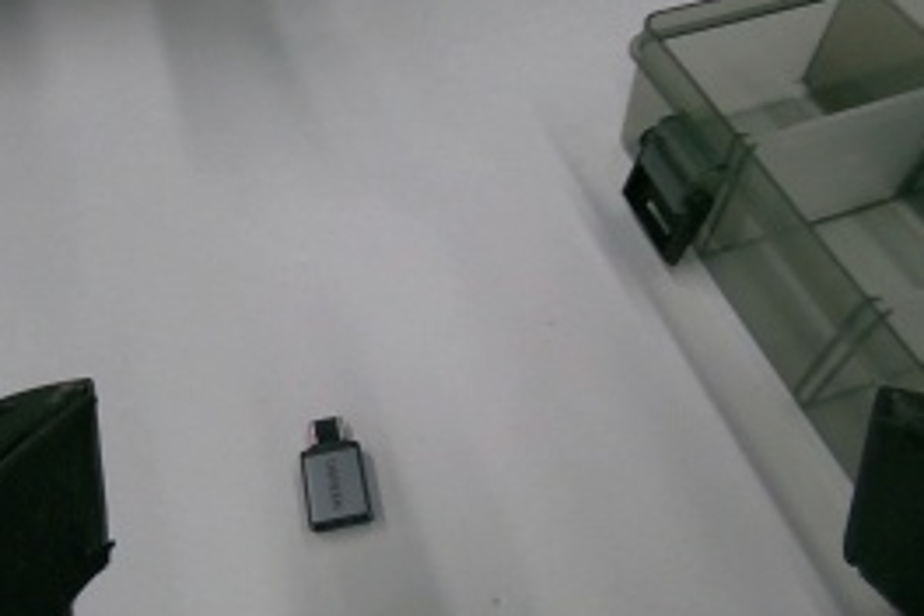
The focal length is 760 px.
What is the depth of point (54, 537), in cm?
7.5
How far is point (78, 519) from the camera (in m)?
0.08
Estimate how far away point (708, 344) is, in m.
0.19
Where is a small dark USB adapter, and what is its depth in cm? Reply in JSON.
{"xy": [334, 477], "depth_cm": 17.4}
